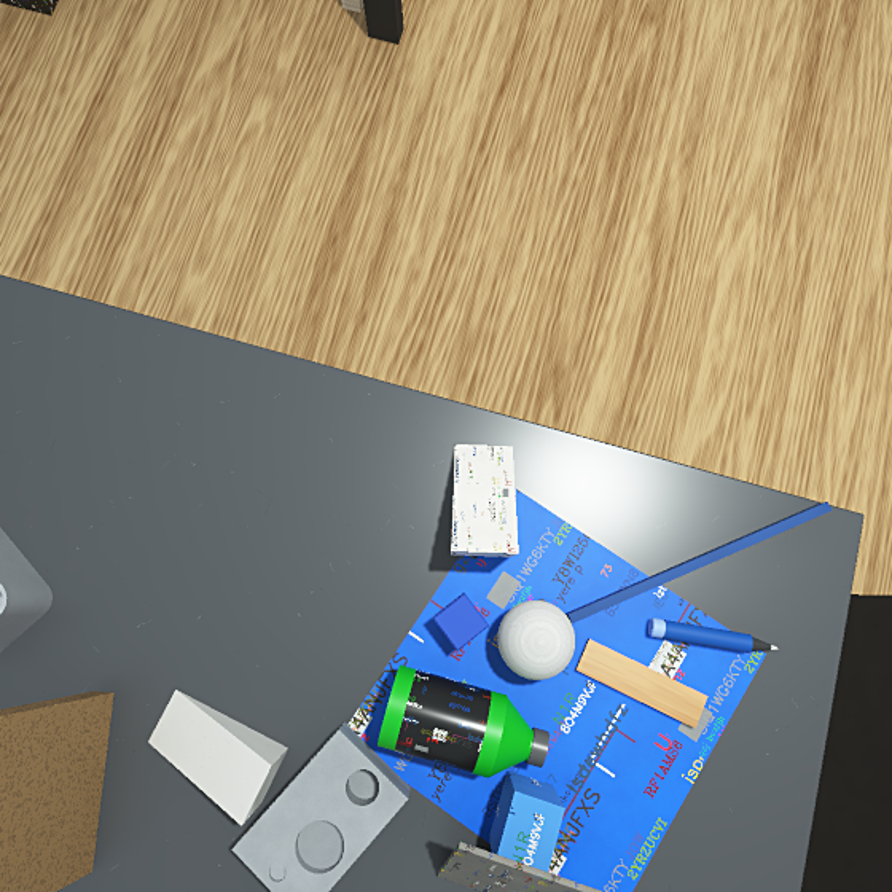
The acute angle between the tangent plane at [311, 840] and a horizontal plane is 0°.
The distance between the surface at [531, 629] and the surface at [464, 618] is 6.3cm.
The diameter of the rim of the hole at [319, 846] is 4.1cm.
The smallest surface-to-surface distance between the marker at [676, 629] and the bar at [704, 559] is 2.5cm.
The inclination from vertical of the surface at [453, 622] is 90°.
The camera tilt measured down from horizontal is 79°.
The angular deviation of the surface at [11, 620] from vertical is 0°.
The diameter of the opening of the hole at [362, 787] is 2.9cm.
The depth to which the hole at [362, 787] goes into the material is 2.0cm.
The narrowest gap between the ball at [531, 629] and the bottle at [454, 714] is 2.0cm.
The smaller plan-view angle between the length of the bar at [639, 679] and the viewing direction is 65°.
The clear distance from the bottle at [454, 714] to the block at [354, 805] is 1.3cm.
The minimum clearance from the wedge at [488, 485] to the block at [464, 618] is 3.4cm.
